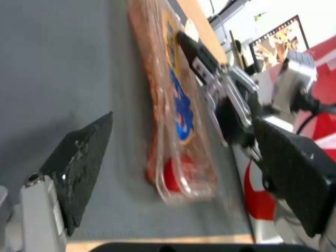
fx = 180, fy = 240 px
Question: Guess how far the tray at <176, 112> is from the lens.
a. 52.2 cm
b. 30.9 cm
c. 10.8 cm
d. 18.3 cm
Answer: d.

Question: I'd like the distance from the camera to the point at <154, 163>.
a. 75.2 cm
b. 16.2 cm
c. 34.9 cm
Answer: b.

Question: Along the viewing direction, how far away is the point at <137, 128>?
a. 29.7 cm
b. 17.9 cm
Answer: b.

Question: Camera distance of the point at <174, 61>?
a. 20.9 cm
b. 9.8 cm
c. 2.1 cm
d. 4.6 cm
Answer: a.

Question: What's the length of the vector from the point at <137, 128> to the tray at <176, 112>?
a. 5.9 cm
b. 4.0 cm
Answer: b.

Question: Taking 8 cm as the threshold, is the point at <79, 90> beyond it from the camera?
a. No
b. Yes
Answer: b.

